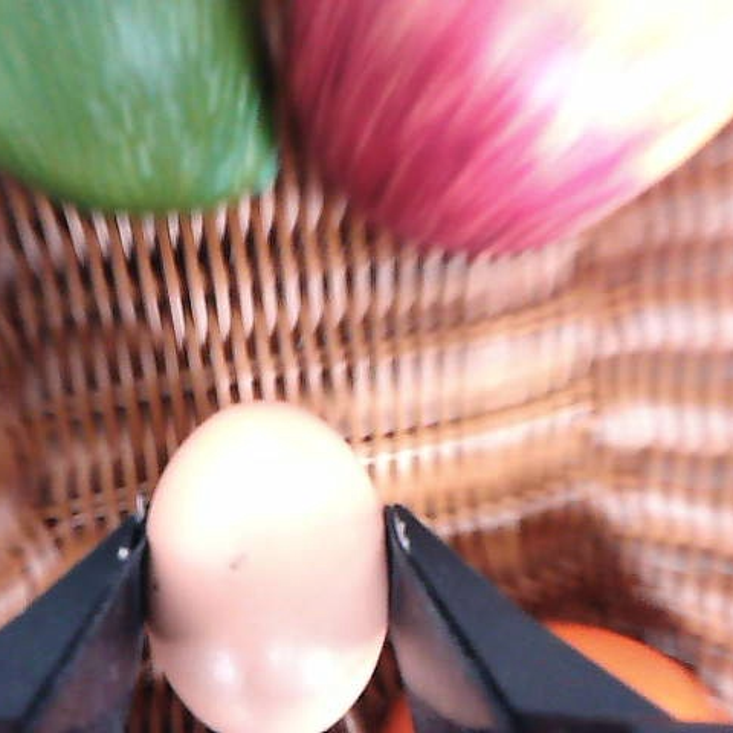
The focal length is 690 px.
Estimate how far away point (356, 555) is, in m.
0.11
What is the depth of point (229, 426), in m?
0.11
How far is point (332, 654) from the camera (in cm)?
10.4
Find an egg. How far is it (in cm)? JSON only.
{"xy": [269, 587], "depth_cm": 10.2}
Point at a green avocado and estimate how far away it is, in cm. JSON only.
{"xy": [125, 106], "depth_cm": 10.4}
